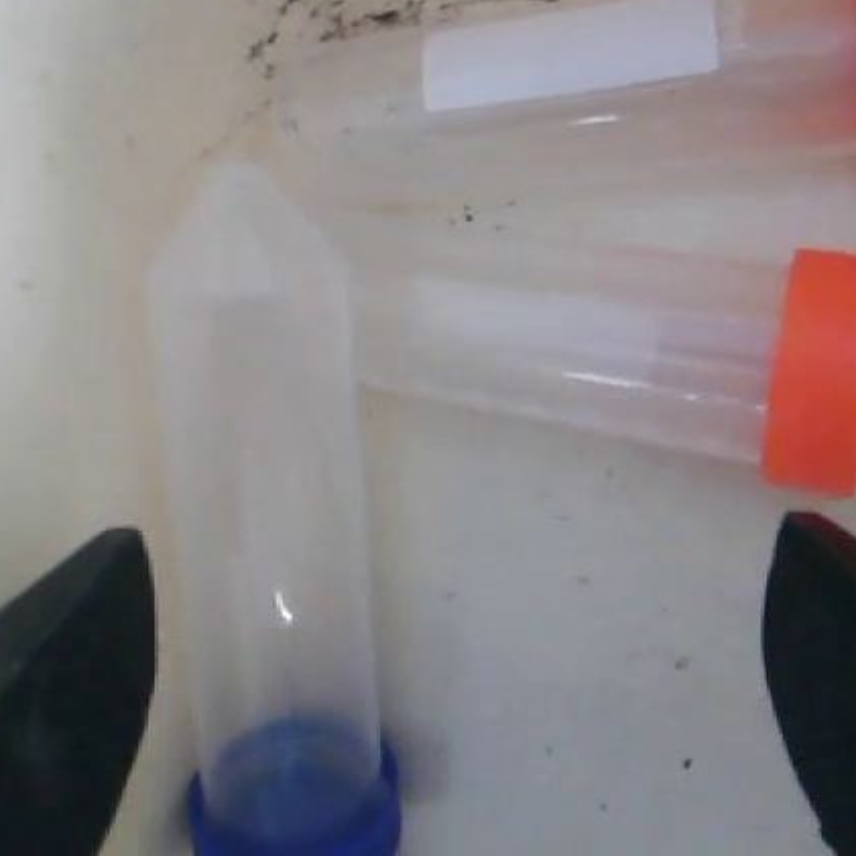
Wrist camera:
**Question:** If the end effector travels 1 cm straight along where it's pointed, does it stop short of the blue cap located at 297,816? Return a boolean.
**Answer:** True

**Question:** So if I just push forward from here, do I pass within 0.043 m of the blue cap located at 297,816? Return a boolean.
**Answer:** False

